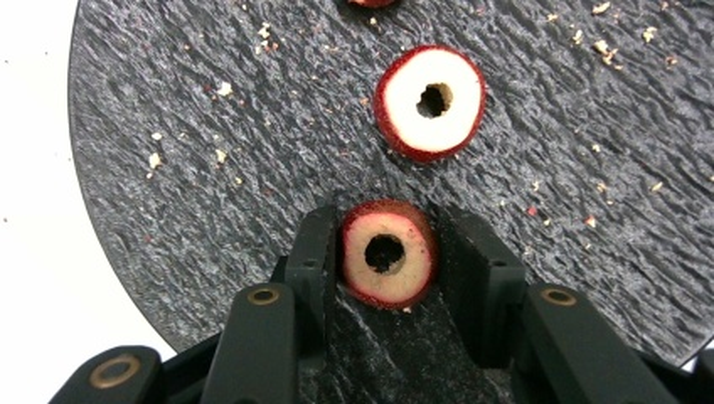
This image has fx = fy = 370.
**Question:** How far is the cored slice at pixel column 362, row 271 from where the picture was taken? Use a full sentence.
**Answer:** Seen from the camera, the cored slice at pixel column 362, row 271 lies at a depth of 88 mm.

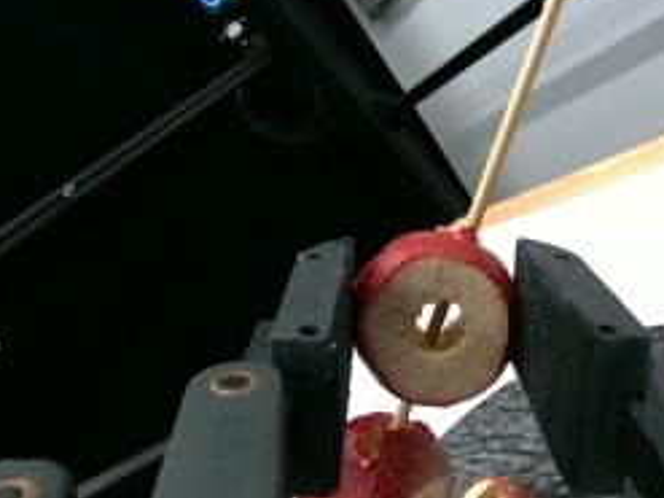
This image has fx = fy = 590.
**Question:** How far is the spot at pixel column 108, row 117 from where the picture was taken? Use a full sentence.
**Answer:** Seen from the camera, the spot at pixel column 108, row 117 lies at a depth of 1408 mm.

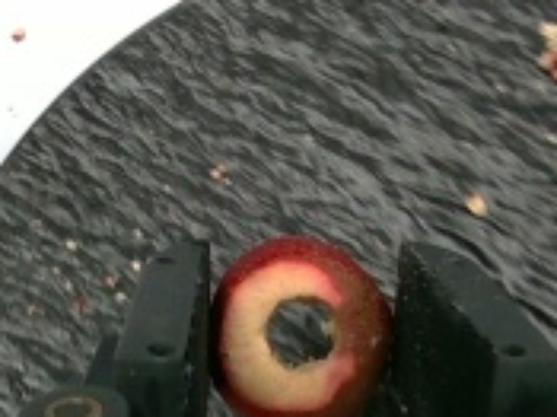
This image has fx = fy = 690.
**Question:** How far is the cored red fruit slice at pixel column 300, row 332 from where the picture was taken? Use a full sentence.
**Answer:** Seen from the camera, the cored red fruit slice at pixel column 300, row 332 lies at a depth of 115 mm.

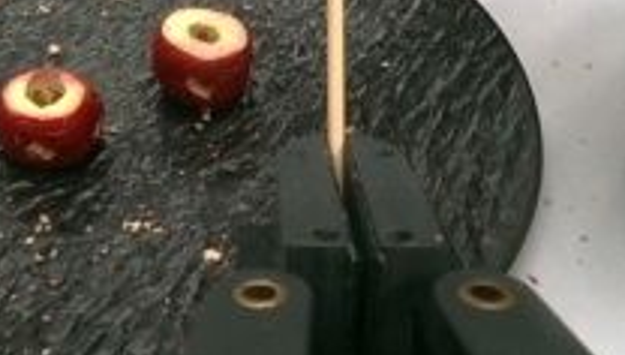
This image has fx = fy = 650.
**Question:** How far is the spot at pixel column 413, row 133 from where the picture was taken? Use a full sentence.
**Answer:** Seen from the camera, the spot at pixel column 413, row 133 lies at a depth of 202 mm.

